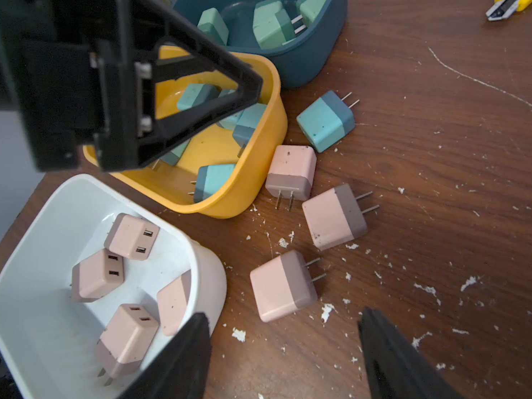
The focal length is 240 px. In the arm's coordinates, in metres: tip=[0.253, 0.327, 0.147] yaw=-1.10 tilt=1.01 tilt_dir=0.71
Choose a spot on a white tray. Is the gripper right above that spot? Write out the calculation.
White tray: at (47, 329)
Spot straight below the gripper: (331, 328)
Offset right in the image ~ -0.295 m
Offset up in the image ~ -0.005 m
Image right, in the arm's axes = (cos(yaw), sin(yaw)) = (cos(-1.10), sin(-1.10)) = (0.454, -0.891)
Image up, in the arm's axes = (-sin(yaw), cos(yaw)) = (0.891, 0.454)
Move = offset right * image right + offset up * image up = -0.295 * (0.454, -0.891) + (-0.005) * (0.891, 0.454) = (-0.138, 0.261) m
Goal = tip + move = (0.253, 0.327) + (-0.138, 0.261) = (0.115, 0.588) m
Distance to move = sqrt((-0.138)**2 + 0.261**2) = 0.295 m
Lined up (within 0.02 m)? 0.295 >= 0.02, so no
